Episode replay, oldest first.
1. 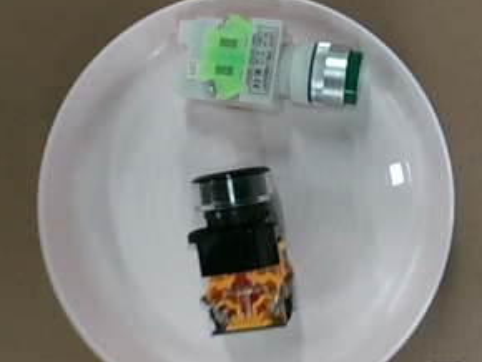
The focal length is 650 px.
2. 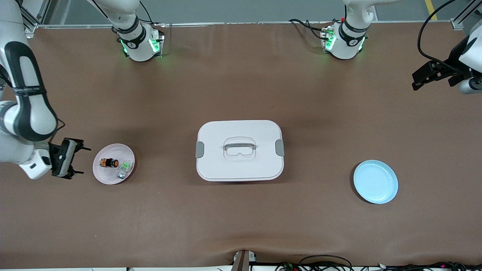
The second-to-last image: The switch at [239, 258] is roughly 37 millimetres across.
